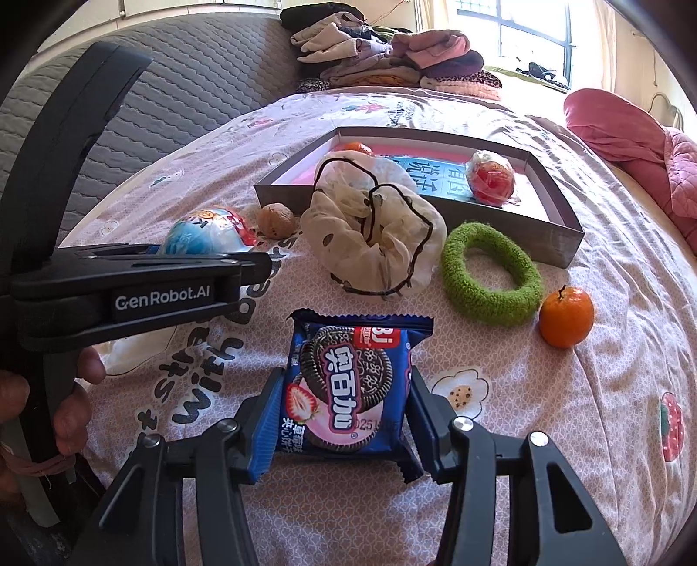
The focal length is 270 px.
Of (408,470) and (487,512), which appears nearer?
(487,512)

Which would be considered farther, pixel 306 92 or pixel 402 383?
pixel 306 92

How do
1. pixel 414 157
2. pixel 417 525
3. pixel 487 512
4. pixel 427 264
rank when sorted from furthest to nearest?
pixel 414 157, pixel 427 264, pixel 417 525, pixel 487 512

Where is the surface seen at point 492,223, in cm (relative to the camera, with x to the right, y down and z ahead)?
(11.2, -6.2, 17.6)

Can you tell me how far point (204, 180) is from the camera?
1.117 feet

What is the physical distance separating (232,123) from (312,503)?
0.88 metres

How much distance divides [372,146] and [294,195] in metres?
0.21

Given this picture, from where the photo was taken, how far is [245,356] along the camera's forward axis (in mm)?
150

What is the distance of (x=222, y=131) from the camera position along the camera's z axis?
1.856ft

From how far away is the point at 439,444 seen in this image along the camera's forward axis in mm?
67

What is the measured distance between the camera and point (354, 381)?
0.332 feet

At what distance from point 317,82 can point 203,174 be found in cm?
108.6

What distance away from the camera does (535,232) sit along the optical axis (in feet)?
0.54

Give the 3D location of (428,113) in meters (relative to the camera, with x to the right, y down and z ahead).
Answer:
(0.188, -0.439, 0.478)

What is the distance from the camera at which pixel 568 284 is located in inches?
6.20

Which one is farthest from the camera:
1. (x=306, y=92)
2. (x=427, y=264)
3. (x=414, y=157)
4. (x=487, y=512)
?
(x=306, y=92)

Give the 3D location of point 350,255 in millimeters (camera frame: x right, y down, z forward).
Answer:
(2, -29, 155)

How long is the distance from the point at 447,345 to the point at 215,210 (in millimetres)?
153

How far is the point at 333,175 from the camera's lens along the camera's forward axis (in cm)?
17.2

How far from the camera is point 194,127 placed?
2.038 feet

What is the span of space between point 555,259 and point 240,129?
2.266 ft

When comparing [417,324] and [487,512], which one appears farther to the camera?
[417,324]

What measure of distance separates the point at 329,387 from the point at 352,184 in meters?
0.13
